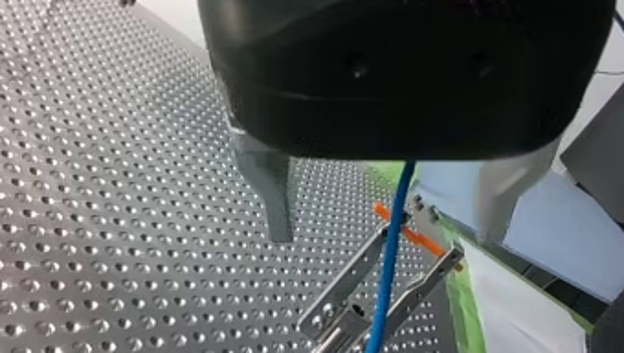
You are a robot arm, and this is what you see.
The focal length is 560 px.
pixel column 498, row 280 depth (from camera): 779 millimetres.
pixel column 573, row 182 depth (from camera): 1433 millimetres.
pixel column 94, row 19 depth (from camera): 661 millimetres.
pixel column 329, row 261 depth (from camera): 513 millimetres.
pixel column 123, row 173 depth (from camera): 432 millimetres.
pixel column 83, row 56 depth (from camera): 560 millimetres.
